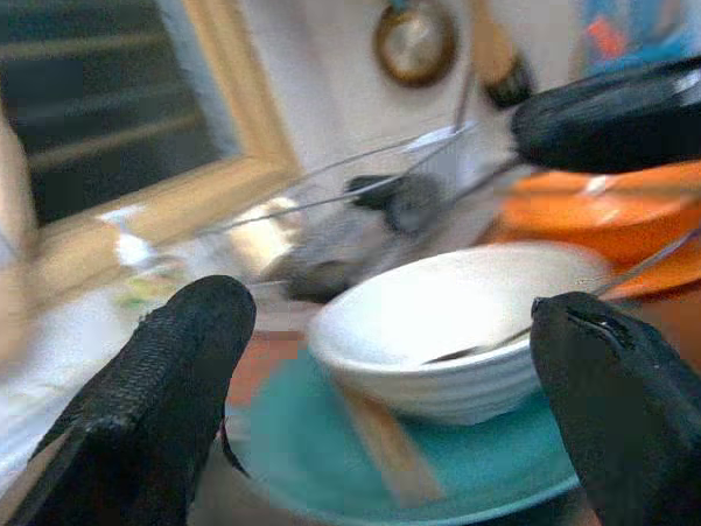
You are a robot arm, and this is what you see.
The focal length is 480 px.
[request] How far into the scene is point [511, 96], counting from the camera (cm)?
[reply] The camera sees point [511, 96] at a depth of 74.6 cm.
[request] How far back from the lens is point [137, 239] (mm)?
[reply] The distance between the lens and point [137, 239] is 465 mm.
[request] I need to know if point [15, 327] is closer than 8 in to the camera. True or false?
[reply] false
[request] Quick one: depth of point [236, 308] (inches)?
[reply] The distance between the lens and point [236, 308] is 3.7 in.
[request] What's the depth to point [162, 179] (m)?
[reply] The estimated depth of point [162, 179] from the camera is 0.716 m.
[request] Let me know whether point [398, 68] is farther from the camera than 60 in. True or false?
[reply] false
